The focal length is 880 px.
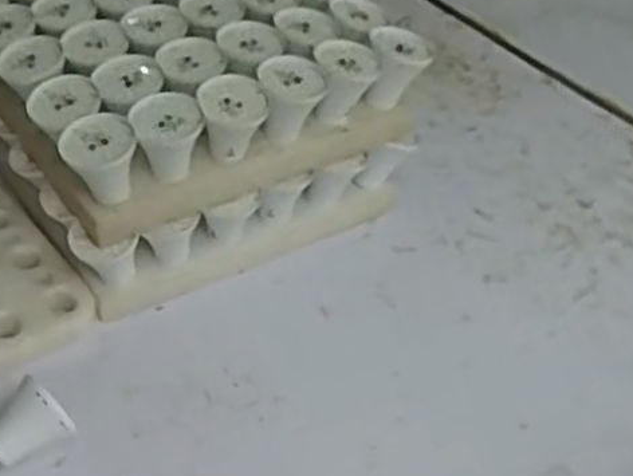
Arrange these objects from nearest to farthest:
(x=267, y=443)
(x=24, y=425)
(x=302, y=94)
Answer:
(x=24, y=425), (x=267, y=443), (x=302, y=94)

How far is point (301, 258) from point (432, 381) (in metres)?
0.202

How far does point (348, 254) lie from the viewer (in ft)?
3.154

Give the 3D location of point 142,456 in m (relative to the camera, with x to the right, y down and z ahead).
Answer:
(-0.150, 0.190, 0.741)

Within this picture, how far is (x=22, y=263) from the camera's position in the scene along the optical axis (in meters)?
0.855

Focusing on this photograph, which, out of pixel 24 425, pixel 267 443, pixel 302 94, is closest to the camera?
pixel 24 425

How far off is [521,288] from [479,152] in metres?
0.242

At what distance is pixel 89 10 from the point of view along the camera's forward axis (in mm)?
910

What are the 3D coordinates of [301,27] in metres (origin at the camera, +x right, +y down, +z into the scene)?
(-0.019, -0.212, 0.938)

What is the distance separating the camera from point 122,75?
0.821m

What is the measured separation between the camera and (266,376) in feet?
2.696

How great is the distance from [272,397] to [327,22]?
0.403m

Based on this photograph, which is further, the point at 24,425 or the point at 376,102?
the point at 376,102

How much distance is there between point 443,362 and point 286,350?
0.485 feet

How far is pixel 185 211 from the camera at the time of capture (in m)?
0.830

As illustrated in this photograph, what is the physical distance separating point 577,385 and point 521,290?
0.133 metres

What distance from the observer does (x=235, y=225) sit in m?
0.888

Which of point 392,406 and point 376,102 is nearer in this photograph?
point 392,406

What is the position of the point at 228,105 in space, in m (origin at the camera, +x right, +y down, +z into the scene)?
(-0.081, -0.118, 0.809)

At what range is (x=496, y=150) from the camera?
113.9 cm

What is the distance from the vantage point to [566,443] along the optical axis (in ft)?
2.634

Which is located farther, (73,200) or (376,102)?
(376,102)

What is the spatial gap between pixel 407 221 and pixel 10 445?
0.507 meters
